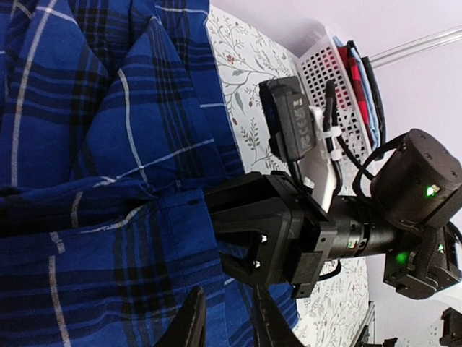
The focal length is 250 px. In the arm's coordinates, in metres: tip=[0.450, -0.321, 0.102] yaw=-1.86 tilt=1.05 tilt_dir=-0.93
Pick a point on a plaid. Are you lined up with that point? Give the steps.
Plaid: pixel (116, 135)
Spot straight below the gripper: (157, 279)
Offset right in the image ≈ -0.031 m
Offset up in the image ≈ 0.087 m
Image right, in the arm's axes = (cos(yaw), sin(yaw)) = (cos(-1.86), sin(-1.86)) = (-0.285, -0.958)
Image up, in the arm's axes = (-sin(yaw), cos(yaw)) = (0.958, -0.285)
Move = offset right × image right + offset up × image up = -0.031 × (-0.285, -0.958) + 0.087 × (0.958, -0.285) = (0.092, 0.005) m
Target = tip + move = (0.450, -0.321) + (0.092, 0.005) = (0.542, -0.316) m
Length of the move = √(0.092² + 0.005²) = 0.092 m
Lined up (within 0.02 m)? 0.092 ≥ 0.02, so no
